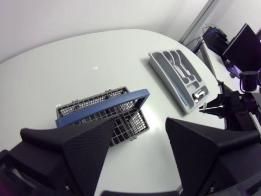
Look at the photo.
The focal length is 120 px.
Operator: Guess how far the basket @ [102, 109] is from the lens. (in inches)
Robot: ~8.5 inches
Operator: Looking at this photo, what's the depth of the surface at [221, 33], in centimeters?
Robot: ~92.2 centimeters
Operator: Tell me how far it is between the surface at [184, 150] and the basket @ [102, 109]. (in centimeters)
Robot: ~16.8 centimeters
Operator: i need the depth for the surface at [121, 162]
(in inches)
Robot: ~14.7 inches
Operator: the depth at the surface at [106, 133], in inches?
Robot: ~3.6 inches
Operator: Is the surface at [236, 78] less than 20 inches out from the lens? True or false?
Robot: False
